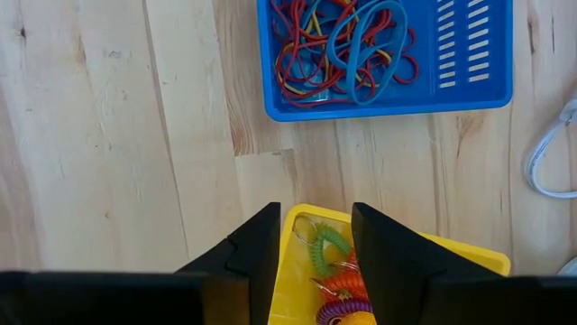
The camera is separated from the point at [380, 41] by 215 mm.
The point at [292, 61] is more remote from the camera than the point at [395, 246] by 131 mm.
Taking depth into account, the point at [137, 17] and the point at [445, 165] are 256 mm apart.
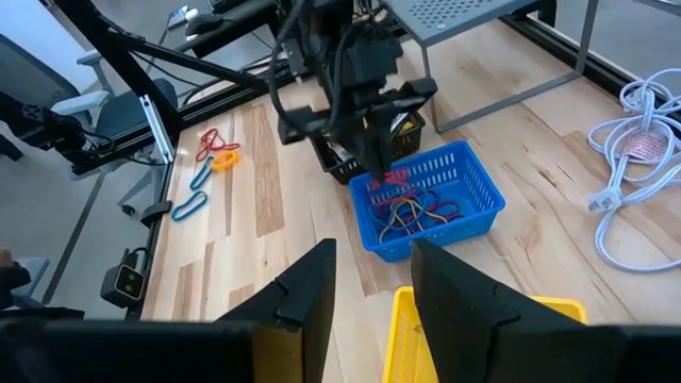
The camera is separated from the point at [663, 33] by 1688 mm.
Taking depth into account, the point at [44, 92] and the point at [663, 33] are 3004 mm apart.
